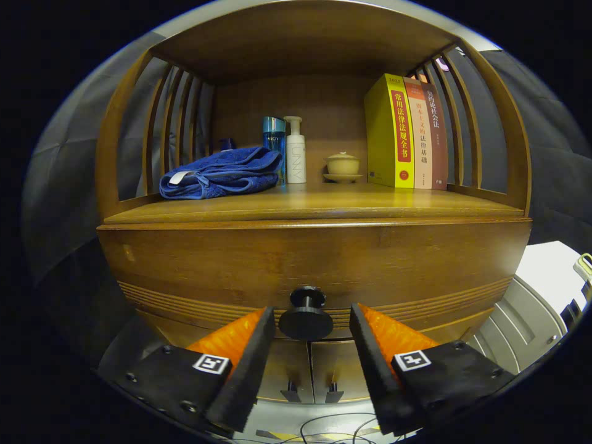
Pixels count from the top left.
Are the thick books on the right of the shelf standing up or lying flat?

Standing up

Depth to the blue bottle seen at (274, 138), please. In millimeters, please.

Approximately 398 millimeters.

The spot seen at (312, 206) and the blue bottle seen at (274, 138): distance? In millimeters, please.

Approximately 314 millimeters.

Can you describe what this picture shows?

A gripper with black and orange fingers faces a wooden cabinet whose shelf holds a blue towel, two bottles, a small lidded pot and some thick books.

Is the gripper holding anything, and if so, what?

The gripper does not appear to be holding anything, as its jaws are open.

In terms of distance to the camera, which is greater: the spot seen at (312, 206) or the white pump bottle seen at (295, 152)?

The white pump bottle.

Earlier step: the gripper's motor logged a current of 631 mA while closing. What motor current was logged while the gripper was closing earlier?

631 mA

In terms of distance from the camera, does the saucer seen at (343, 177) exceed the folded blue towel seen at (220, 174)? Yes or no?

Yes.

